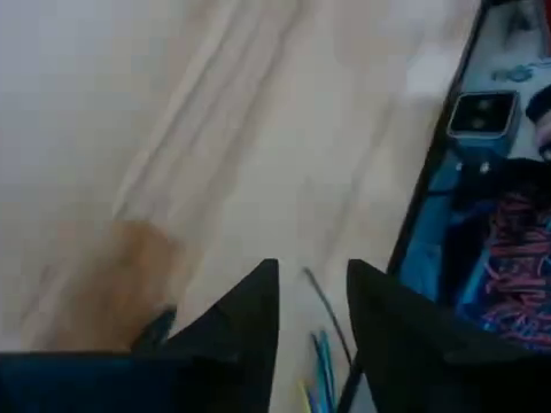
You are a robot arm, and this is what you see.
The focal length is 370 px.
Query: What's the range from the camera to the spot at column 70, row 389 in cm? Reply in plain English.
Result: About 3.5 centimeters.
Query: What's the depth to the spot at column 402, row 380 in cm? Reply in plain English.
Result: About 6.9 centimeters.
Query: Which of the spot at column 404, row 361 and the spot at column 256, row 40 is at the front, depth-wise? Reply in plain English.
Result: The spot at column 404, row 361 is closest.
